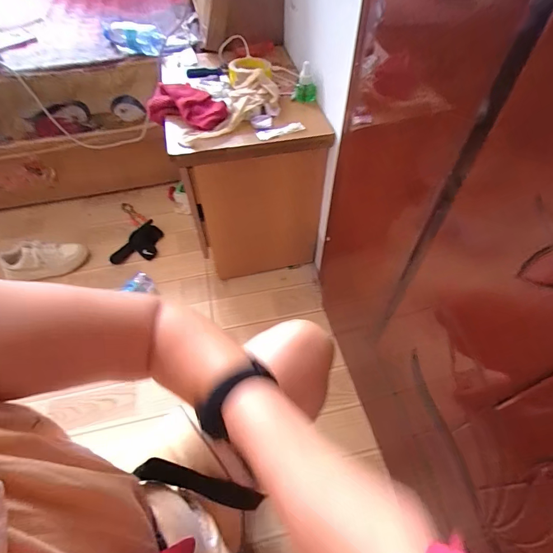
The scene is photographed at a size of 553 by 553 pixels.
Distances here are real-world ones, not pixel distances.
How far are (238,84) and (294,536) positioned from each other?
851 mm

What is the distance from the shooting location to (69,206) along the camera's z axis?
4.243ft

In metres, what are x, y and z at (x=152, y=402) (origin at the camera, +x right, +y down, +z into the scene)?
(-0.308, 0.312, 0.852)

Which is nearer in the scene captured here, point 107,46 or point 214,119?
point 214,119

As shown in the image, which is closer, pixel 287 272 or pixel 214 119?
pixel 214 119

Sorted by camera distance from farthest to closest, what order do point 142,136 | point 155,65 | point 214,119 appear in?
point 142,136, point 155,65, point 214,119

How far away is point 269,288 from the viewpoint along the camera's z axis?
3.441ft

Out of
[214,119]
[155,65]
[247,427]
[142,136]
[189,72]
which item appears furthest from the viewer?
[142,136]

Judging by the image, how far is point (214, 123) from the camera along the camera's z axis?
72.4cm

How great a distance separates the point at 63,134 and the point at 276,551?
127.4cm

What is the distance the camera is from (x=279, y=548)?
2.161 ft

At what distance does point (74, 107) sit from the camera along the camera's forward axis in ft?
3.443

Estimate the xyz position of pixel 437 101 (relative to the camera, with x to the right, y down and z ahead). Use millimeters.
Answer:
(352, -384, 750)

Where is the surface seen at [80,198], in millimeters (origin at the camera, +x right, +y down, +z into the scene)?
(-755, -299, 1322)

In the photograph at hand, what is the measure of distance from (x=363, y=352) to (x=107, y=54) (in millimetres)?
1202

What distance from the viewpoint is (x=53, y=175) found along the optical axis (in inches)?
47.99

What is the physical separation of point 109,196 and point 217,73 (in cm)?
71.3

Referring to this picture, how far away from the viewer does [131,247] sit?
1189 millimetres

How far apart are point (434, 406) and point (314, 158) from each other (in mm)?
661

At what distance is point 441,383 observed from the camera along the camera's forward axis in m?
0.834

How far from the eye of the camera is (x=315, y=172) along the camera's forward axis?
2.733 feet

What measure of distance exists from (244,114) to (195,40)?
0.604m
